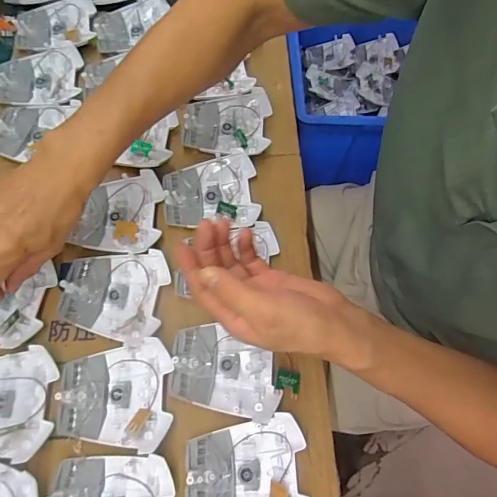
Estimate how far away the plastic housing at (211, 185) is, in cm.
49.2
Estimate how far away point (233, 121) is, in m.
0.515
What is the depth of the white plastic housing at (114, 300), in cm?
44.3
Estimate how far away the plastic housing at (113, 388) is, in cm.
40.7
